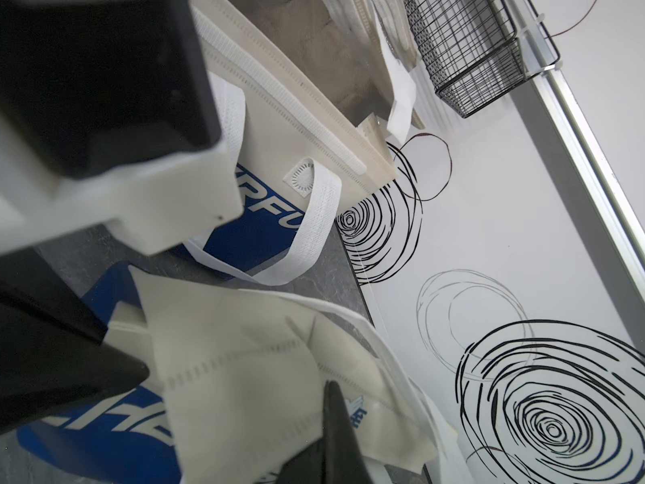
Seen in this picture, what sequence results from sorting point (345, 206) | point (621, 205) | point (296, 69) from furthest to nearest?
1. point (621, 205)
2. point (345, 206)
3. point (296, 69)

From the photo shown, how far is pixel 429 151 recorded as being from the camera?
20.68 inches

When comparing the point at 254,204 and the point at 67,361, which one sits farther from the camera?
the point at 254,204

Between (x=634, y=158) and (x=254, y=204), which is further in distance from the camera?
(x=634, y=158)

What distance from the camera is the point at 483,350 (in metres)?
0.51

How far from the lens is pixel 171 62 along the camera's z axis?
0.04 metres

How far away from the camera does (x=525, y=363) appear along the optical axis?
0.47 m

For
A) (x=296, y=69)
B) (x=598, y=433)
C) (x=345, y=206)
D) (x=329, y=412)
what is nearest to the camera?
(x=329, y=412)

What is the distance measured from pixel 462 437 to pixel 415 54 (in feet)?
2.10

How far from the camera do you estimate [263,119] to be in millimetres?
185

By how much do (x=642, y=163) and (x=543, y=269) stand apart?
173 millimetres

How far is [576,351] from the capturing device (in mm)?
425

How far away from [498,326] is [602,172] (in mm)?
269

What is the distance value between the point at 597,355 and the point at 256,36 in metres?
0.59

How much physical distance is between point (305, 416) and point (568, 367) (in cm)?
55.4

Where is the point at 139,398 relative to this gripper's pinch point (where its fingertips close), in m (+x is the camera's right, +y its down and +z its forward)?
(-0.091, 0.022, 0.038)

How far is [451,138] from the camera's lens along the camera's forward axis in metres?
0.50

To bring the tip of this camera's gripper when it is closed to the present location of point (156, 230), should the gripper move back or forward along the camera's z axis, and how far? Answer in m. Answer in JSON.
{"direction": "back", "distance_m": 0.035}

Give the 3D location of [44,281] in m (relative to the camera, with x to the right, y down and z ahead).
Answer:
(-0.092, 0.012, 0.089)

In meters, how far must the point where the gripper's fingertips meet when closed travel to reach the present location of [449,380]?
0.56

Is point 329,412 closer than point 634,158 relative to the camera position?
Yes

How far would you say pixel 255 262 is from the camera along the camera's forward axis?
328 mm

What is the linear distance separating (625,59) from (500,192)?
0.20m

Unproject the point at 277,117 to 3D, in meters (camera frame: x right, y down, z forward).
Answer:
(-0.031, -0.079, 0.184)

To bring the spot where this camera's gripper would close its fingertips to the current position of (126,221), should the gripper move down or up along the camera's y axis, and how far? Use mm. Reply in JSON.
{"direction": "up", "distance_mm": 54}

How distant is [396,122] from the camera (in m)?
0.18

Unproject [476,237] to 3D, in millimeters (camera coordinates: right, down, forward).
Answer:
(280, -8, 492)
